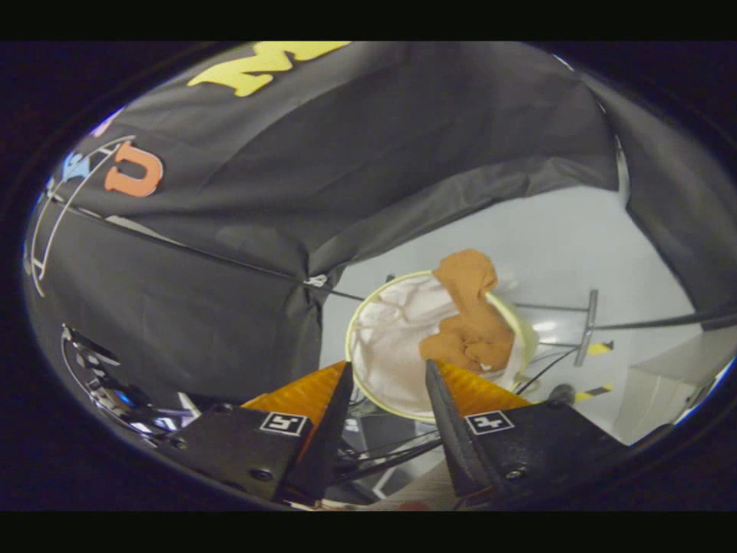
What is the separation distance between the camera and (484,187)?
1.12 m

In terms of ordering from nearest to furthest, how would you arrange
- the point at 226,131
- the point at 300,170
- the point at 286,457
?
the point at 286,457 → the point at 226,131 → the point at 300,170

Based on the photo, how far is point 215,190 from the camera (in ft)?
2.97

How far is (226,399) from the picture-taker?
103.6cm

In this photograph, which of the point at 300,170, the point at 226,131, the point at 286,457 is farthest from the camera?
the point at 300,170

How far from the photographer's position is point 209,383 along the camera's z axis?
1.00 m

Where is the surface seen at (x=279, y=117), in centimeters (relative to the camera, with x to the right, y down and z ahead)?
(-30.5, -58.7, 60.5)

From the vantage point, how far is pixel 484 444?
57 millimetres

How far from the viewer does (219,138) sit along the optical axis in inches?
24.24

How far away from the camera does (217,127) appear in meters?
0.56

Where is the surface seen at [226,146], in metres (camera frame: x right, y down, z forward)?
(-0.532, -0.539, 0.666)

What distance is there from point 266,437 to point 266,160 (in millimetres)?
1024

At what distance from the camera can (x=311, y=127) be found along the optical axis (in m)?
0.69

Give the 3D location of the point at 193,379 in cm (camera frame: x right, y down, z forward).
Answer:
(-93.3, 59.6, 93.4)

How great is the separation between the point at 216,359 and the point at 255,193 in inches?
37.93

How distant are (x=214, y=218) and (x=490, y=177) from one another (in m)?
1.50

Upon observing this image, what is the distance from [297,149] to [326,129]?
0.15m

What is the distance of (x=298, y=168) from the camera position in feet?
3.00

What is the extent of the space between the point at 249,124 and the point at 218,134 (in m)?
0.13

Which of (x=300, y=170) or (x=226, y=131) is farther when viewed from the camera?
(x=300, y=170)

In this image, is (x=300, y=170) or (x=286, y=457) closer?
(x=286, y=457)

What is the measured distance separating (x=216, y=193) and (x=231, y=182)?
112 millimetres
